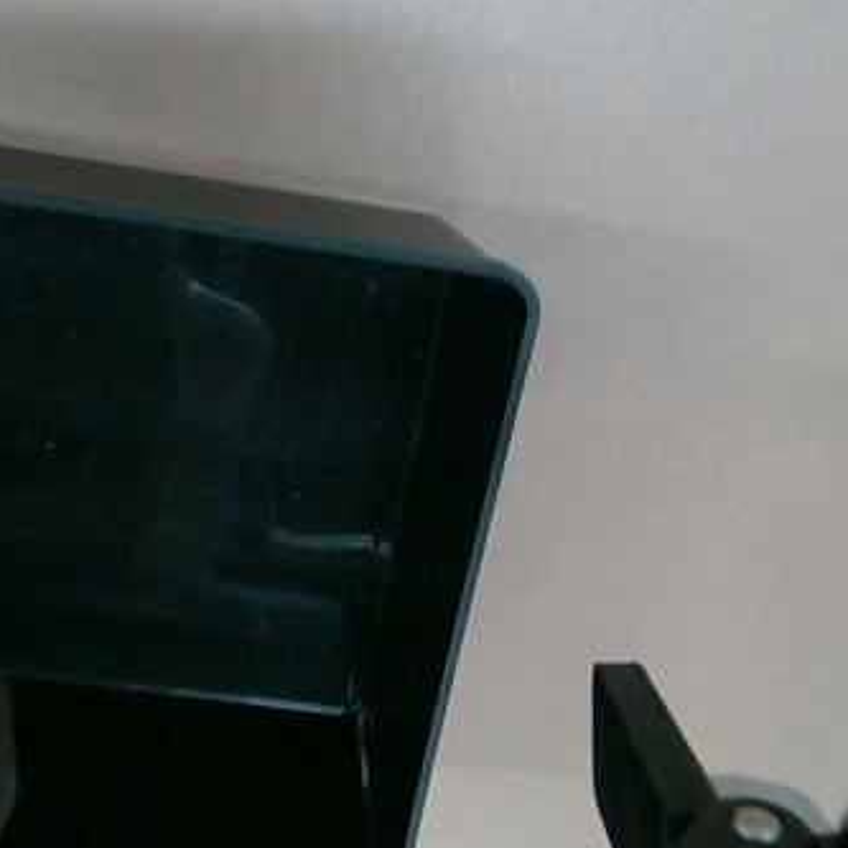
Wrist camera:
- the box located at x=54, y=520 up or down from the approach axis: down
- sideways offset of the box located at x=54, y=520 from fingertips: left: 115 mm
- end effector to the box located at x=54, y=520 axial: 234 mm
